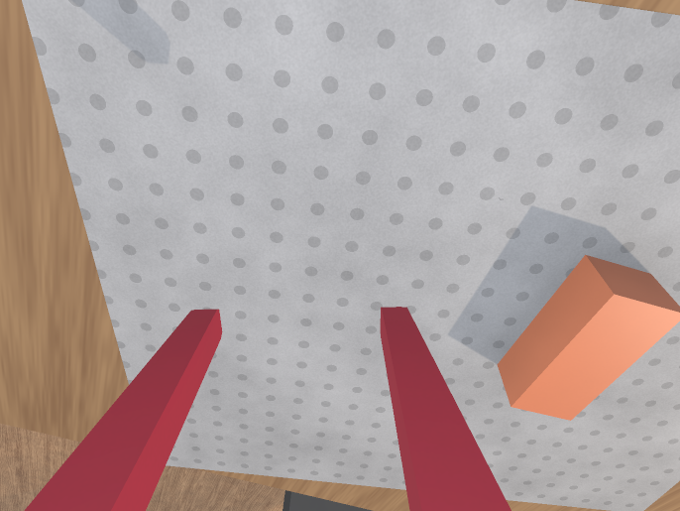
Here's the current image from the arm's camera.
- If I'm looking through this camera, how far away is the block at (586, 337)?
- About 15.3 cm from the camera.
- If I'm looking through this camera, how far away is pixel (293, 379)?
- Approximately 20.9 cm.
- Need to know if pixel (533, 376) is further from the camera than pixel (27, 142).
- yes
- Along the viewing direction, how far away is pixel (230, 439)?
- Roughly 24.4 cm from the viewpoint.
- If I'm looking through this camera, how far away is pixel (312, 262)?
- Estimated at 16.6 cm.
